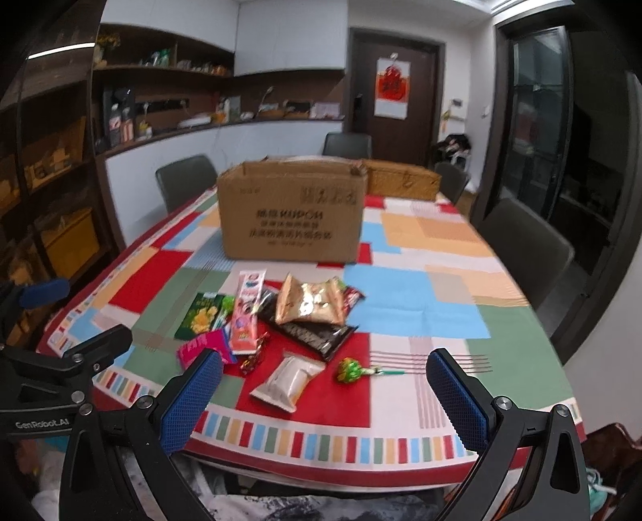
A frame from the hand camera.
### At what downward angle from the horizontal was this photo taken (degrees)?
33 degrees

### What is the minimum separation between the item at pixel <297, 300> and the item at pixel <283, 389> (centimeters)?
4.5 centimetres

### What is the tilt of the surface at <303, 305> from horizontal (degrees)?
37 degrees

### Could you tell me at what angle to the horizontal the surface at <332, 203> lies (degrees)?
90 degrees

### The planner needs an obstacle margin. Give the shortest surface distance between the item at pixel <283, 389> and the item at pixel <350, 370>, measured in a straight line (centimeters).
1.5 centimetres

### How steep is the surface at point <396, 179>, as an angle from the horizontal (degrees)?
87 degrees

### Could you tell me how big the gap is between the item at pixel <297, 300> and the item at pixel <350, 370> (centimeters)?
5.2 centimetres

